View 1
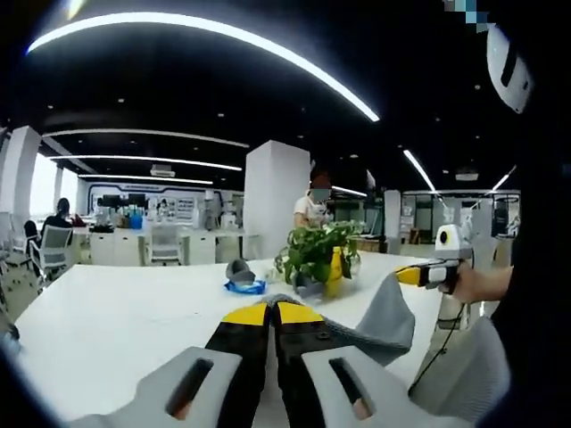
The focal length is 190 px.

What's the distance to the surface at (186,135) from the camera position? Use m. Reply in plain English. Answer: From the lens, the surface at (186,135) is about 3.35 metres away.
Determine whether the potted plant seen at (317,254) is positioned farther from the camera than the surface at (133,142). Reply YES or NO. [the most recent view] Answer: NO.
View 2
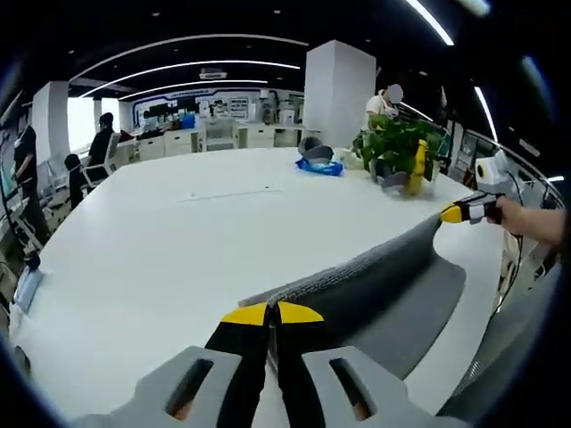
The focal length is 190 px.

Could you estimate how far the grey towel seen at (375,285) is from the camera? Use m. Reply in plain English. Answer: Looking through the camera, the grey towel seen at (375,285) is about 0.18 metres away.
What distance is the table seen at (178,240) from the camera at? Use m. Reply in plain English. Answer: The camera sees the table seen at (178,240) at a depth of 0.30 metres.
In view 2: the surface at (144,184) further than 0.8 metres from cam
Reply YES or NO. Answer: NO.
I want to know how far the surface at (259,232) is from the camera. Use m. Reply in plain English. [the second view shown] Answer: In camera coordinates, the surface at (259,232) has a depth of 0.34 metres.
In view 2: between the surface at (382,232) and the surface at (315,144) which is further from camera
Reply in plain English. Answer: When the surface at (382,232) and the surface at (315,144) are compared by camera distance, the farther is the surface at (315,144).
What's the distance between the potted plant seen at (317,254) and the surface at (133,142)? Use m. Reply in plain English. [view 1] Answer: The estimated distance from the surface at (133,142) to the potted plant seen at (317,254) is 4.87 metres.
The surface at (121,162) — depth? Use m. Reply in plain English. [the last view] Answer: The surface at (121,162) is at a depth of 1.94 metres.
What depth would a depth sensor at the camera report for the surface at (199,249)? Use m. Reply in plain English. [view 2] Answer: The surface at (199,249) lies at roughly 0.28 metres from the camera.
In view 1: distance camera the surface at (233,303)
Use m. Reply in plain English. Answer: The depth at the surface at (233,303) is 0.63 metres.
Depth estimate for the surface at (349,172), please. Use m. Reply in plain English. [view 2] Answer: From where the picture was taken, the surface at (349,172) is about 0.72 metres away.
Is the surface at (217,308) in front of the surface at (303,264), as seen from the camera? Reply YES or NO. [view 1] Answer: YES.
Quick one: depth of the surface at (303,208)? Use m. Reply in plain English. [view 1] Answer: The surface at (303,208) appears at a camera distance of 1.77 metres.
